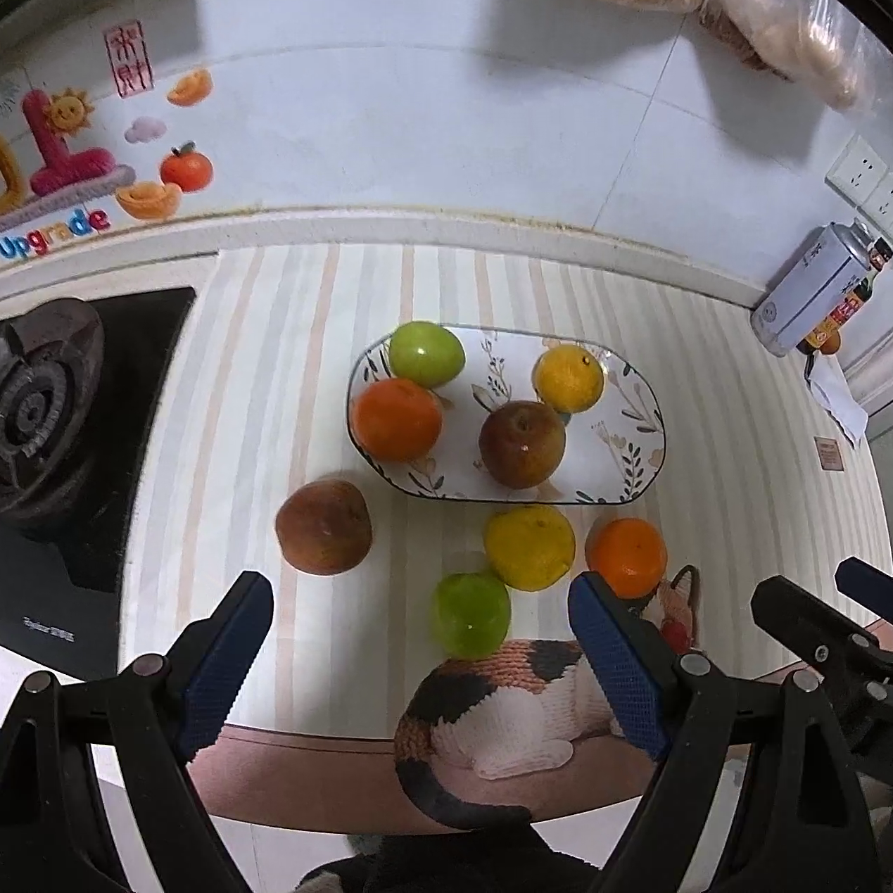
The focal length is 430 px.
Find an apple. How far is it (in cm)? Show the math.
Location: (424, 354)
Opposite edges: (390, 339), (462, 368)
Size in the image = sqrt((462 - 390)**2 + (368 - 339)**2) = 78 px
Physical size ~ 6.1 cm
Depth = focal length * physical size / size in the image = 430 * 6.1 / 78 = 33.6 cm
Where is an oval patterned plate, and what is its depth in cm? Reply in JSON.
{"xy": [616, 443], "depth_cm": 35.8}
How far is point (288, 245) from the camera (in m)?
0.430
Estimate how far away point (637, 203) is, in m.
0.371
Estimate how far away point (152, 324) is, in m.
0.378
